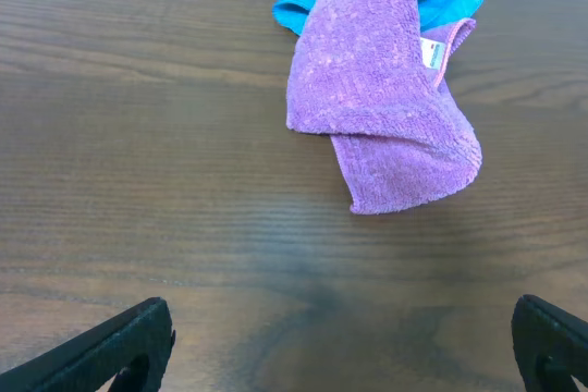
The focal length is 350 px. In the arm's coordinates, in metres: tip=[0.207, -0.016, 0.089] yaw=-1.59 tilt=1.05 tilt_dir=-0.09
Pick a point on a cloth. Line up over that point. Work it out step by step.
Cloth: at (420, 157)
Spot straight below the gripper: (312, 380)
Offset right in the image ≈ 0.061 m
Offset up in the image ≈ 0.123 m
Image right, in the arm's axes = (cos(yaw), sin(yaw)) = (cos(-1.59), sin(-1.59)) = (-0.019, -1.000)
Image up, in the arm's axes = (-sin(yaw), cos(yaw)) = (1.000, -0.019)
Move = offset right × image right + offset up × image up = 0.061 × (-0.019, -1.000) + 0.123 × (1.000, -0.019) = (0.122, -0.063) m
Target = tip + move = (0.207, -0.016) + (0.122, -0.063) = (0.329, -0.079) m
Distance to move = √(0.122² + (-0.063)²) = 0.137 m
Lined up before moving (within 0.02 m)? 0.137 ≥ 0.02, so no
